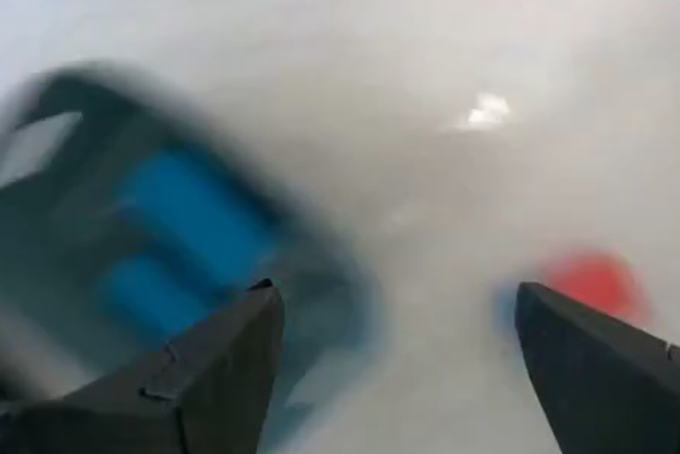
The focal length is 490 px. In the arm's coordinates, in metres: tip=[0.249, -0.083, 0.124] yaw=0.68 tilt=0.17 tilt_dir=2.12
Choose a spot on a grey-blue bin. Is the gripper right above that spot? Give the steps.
Grey-blue bin: at (50, 167)
Going straight down, the gripper lands at: (374, 210)
Error right in the picture ~ -0.132 m
Error up in the picture ~ 0.023 m
Picture right, in the arm's axes = (cos(yaw), sin(yaw)) = (cos(0.68), sin(0.68)) = (0.778, 0.629)
Picture up, in the arm's axes = (-sin(yaw), cos(yaw)) = (-0.629, 0.778)
Move = error right * picture right + error up * picture up = -0.132 * (0.778, 0.629) + 0.023 * (-0.629, 0.778) = (-0.117, -0.065) m
Target = tip + move = (0.249, -0.083) + (-0.117, -0.065) = (0.132, -0.148) m
Length of the move = sqrt((-0.117)**2 + (-0.065)**2) = 0.134 m
Lined up (within 0.02 m)? 0.134 >= 0.02, so no
